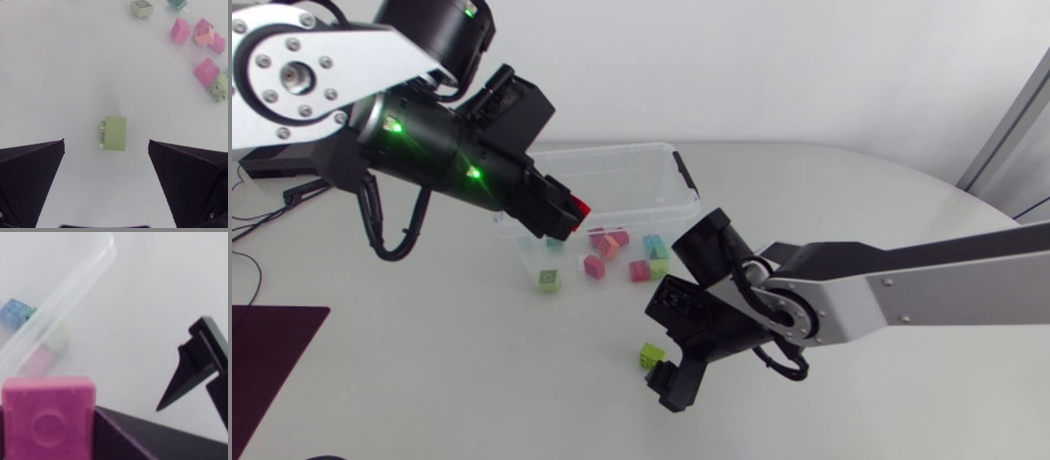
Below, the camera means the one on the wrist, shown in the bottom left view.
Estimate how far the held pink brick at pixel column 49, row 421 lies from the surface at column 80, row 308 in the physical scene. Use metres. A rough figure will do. That's roughly 0.32 m.
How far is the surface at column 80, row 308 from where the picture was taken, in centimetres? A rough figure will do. I'd estimate 42 cm.
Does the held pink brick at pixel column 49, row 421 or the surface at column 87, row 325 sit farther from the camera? The farther one is the surface at column 87, row 325.
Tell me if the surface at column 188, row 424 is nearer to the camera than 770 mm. yes
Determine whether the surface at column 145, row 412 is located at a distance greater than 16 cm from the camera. yes
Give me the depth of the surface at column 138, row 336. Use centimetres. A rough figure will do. 41 cm from the camera.
